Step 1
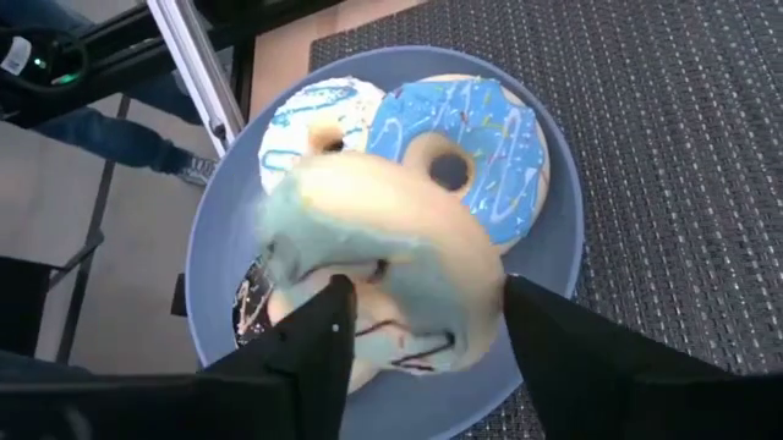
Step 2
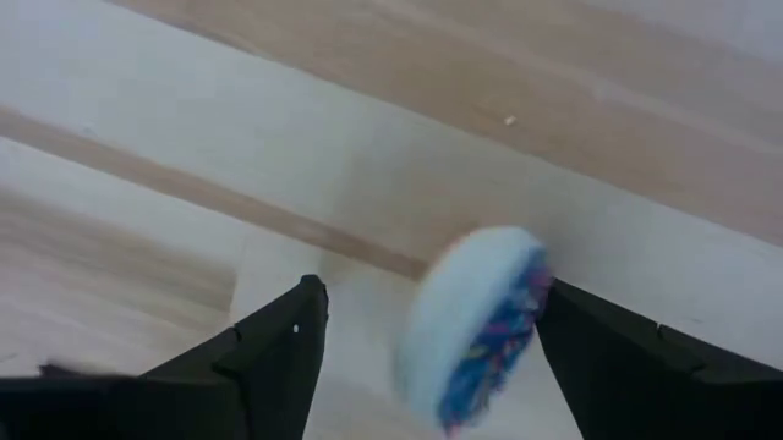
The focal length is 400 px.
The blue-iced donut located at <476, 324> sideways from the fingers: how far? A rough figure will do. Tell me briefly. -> 10 mm to the right, approximately.
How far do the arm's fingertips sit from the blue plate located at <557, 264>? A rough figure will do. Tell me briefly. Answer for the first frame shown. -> Something like 69 mm.
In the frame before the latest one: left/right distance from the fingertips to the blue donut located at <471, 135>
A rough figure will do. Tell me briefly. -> My estimate is 20 mm to the right.
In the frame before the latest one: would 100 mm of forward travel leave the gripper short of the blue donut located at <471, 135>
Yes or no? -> no
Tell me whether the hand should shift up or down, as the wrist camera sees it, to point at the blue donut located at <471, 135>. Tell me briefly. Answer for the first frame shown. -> Shift up.
